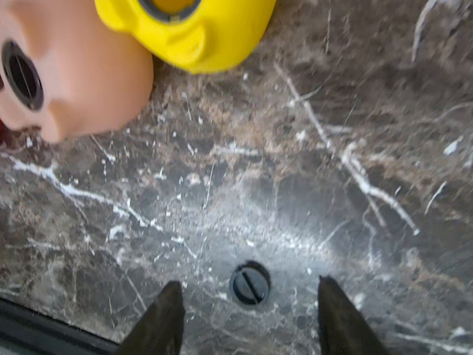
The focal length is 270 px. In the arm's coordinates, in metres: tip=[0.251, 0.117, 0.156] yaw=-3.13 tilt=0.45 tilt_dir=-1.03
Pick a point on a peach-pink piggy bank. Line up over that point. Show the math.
Peach-pink piggy bank: at (77, 70)
Going straight down, the gripper lands at: (291, 188)
Gap right in the image ≈ -0.125 m
Gap up in the image ≈ 0.083 m
Image right, in the arm's axes = (cos(yaw), sin(yaw)) = (cos(-3.13), sin(-3.13)) = (-1.000, -0.012)
Image up, in the arm's axes = (-sin(yaw), cos(yaw)) = (0.012, -1.000)
Move = gap right · image right + gap up · image up = -0.125 · (-1.000, -0.012) + 0.083 · (0.012, -1.000) = (0.126, -0.082) m
Target = tip + move = (0.251, 0.117) + (0.126, -0.082) = (0.377, 0.035) m
Distance to move = √(0.126² + (-0.082)²) = 0.150 m
Lined up before moving (within 0.02 m)? 0.150 ≥ 0.02, so no
